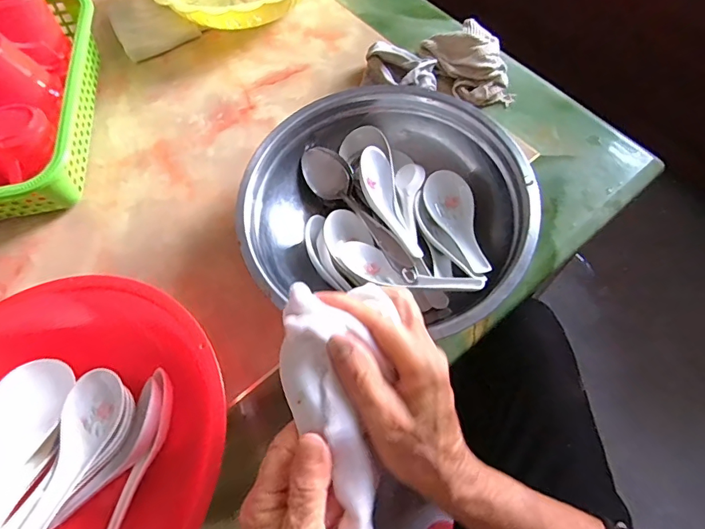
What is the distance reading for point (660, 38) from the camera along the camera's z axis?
0.82 m

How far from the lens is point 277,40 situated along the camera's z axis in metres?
0.59

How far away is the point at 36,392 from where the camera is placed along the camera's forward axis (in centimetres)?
38.7

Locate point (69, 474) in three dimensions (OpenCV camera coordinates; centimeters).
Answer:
(-21.3, 15.7, 36.0)

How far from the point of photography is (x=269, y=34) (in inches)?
23.67

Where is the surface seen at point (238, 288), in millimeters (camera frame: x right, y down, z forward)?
(-112, 22, 454)

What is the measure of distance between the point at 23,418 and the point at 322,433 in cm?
27.2

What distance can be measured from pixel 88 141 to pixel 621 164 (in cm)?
59.9

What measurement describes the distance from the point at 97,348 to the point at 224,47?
0.42 meters

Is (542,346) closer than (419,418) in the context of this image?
No

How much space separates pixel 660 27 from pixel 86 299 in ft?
3.33

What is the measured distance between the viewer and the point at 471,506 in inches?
10.61

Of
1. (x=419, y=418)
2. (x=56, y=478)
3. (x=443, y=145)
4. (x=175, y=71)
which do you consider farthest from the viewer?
(x=175, y=71)

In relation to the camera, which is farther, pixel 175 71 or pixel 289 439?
pixel 175 71

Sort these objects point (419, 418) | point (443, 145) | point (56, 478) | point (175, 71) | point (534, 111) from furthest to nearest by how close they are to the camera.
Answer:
point (175, 71) → point (534, 111) → point (443, 145) → point (56, 478) → point (419, 418)

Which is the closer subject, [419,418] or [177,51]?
[419,418]

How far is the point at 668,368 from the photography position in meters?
0.87

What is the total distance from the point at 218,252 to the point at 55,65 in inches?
11.32

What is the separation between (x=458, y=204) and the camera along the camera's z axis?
0.45 metres

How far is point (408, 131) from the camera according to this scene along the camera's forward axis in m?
0.48

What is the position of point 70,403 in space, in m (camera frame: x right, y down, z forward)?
(-0.225, 0.110, 0.377)

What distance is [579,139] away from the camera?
484mm

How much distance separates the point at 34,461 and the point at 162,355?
11.8 cm
